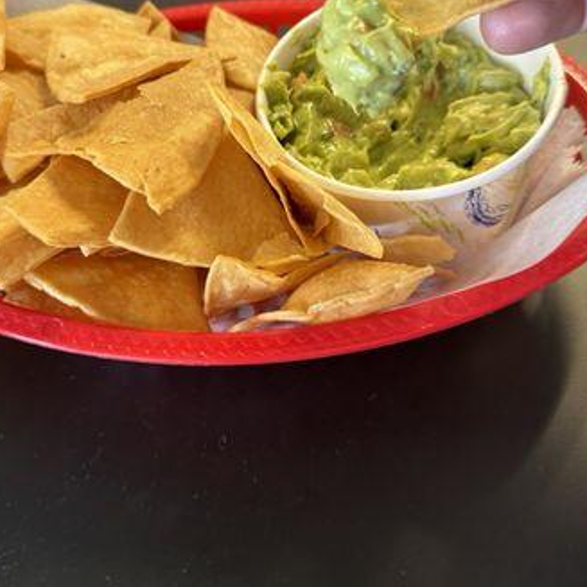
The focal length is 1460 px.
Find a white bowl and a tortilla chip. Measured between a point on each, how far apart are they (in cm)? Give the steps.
White bowl: pixel (451, 200), depth: about 45.6 cm
Tortilla chip: pixel (345, 293), depth: about 42.8 cm
Gap in the image plane: about 4.5 cm
Depth gap = 45.6 - 42.8 = 2.8 cm
Distance = sqrt(gap in the image plane^2 + depth gap^2) = sqrt(4.5^2 + 2.8^2) = 5.3 cm
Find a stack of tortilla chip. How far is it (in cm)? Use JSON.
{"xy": [122, 175], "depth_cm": 43.8}
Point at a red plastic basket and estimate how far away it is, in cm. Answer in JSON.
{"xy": [264, 343], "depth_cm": 43.2}
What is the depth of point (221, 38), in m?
0.523
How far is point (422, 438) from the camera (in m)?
0.437
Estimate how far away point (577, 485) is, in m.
0.426
